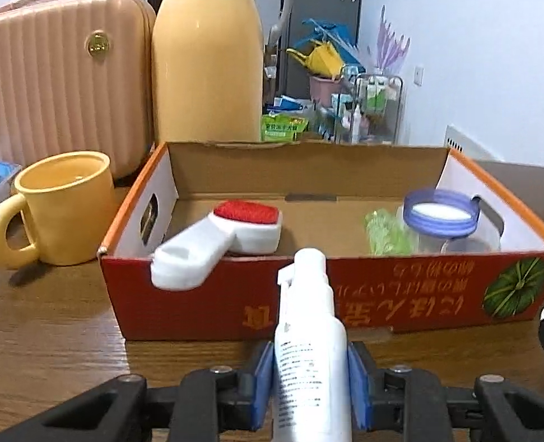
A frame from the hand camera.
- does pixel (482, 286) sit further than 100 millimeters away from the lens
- yes
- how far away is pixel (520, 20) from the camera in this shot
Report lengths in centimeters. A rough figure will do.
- That's 99 centimeters.
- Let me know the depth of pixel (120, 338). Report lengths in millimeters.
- 278 millimeters from the camera.
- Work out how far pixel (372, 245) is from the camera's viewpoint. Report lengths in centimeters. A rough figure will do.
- It's roughly 35 centimeters from the lens.
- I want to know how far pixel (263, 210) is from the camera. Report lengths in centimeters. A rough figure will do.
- Maybe 33 centimeters.
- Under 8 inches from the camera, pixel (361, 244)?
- no
